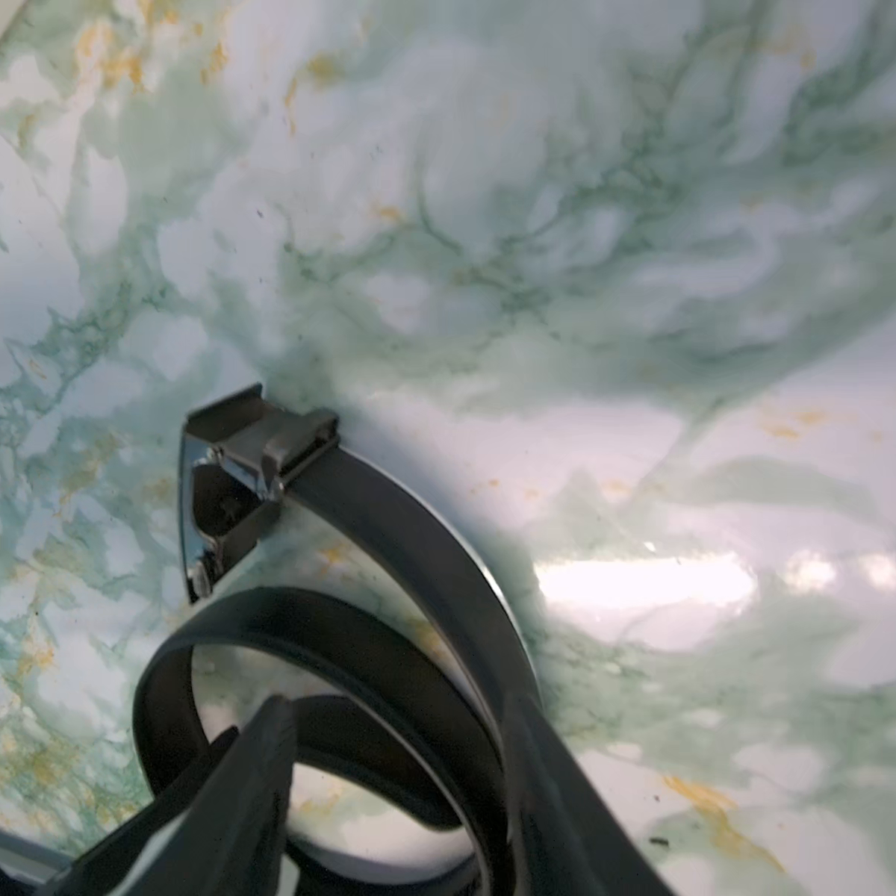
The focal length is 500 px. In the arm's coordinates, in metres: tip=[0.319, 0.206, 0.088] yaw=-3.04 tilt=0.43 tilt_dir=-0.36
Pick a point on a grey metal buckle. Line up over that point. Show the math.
Grey metal buckle: at (260, 449)
Where the gripper would land: (472, 553)
Gap right in the picture ≈ -0.061 m
Gap up in the picture ≈ 0.031 m
Picture right, in the arm's axes = (cos(yaw), sin(yaw)) = (cos(-3.04), sin(-3.04)) = (-0.995, -0.101)
Picture up, in the arm's axes = (-sin(yaw), cos(yaw)) = (0.101, -0.995)
Move = gap right × picture right + gap up × picture up = -0.061 × (-0.995, -0.101) + 0.031 × (0.101, -0.995) = (0.064, -0.025) m
New position = tip + move = (0.319, 0.206) + (0.064, -0.025) = (0.383, 0.181) m
Length of the move = √(0.064² + (-0.025)²) = 0.069 m
Lined up before moving (within 0.02 m)? 0.069 ≥ 0.02, so no
